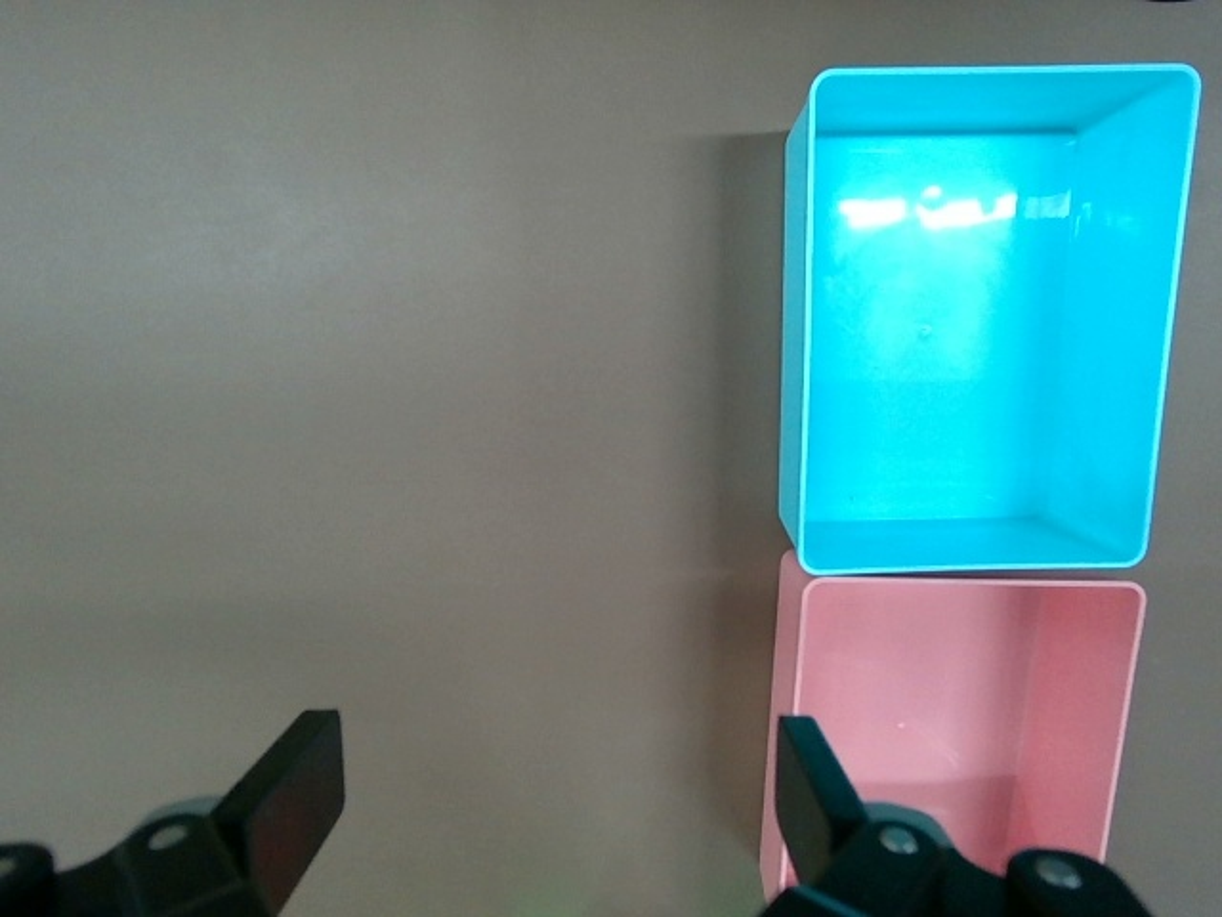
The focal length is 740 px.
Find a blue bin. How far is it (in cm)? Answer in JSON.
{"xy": [986, 214], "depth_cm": 55.2}
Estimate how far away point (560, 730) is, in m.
0.622
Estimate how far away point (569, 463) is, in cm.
58.2
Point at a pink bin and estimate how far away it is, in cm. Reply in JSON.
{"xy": [969, 698], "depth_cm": 61.9}
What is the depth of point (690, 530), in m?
0.593
